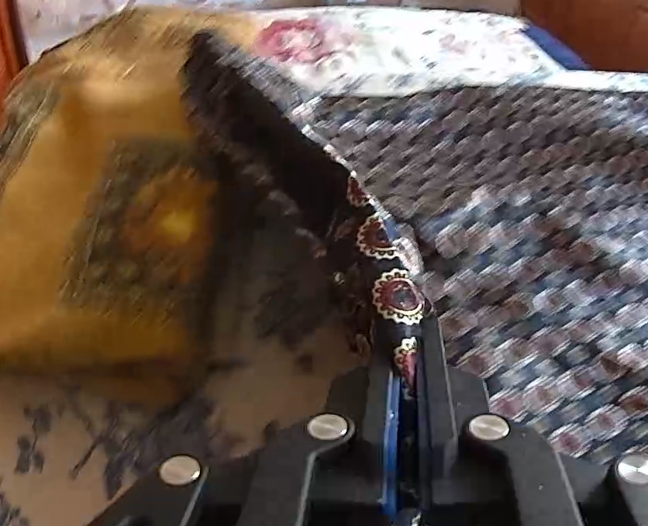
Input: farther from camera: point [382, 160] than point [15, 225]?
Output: Yes
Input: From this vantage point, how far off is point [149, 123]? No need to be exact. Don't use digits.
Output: Two hundred thirty-six millimetres
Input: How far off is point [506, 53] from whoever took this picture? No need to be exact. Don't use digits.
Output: One thousand one hundred twenty-nine millimetres
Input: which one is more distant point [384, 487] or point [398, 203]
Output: Point [398, 203]
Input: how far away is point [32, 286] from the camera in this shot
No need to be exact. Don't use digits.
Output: One hundred seventy millimetres
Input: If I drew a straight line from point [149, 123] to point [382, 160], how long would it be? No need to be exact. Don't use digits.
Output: One hundred forty-one millimetres
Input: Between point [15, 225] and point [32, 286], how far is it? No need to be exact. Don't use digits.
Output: Thirty-eight millimetres
